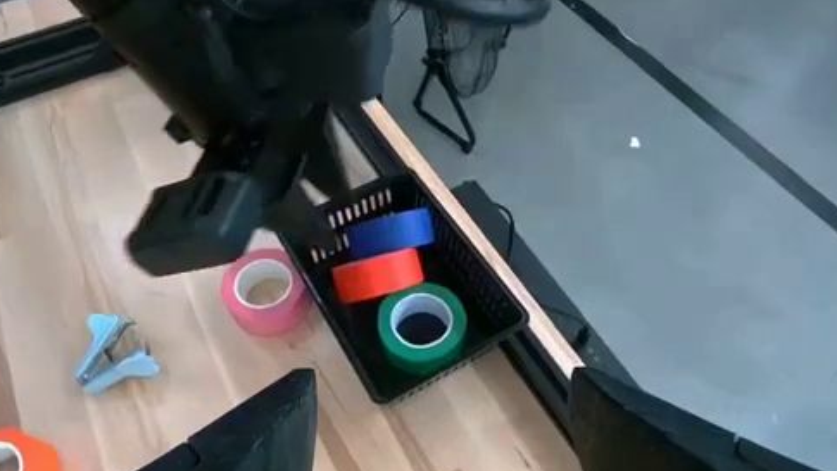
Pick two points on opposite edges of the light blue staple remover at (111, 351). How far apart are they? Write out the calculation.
Physical size ≈ 4.8 cm
Edges: (100, 315), (120, 381)
Size in pixels = √((120 − 100)² + (381 − 315)²) = 69 px
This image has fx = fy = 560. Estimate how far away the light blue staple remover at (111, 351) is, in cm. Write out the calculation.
Depth = focal length × physical size / size in pixels = 560 × 4.8 / 69 = 39.0 cm
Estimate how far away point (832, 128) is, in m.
1.685
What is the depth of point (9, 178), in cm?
50.2
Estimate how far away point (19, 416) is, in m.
0.384
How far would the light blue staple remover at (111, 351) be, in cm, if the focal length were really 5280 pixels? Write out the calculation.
Depth = focal length × physical size / size in pixels = 5280 × 4.8 / 69 = 367.3 cm
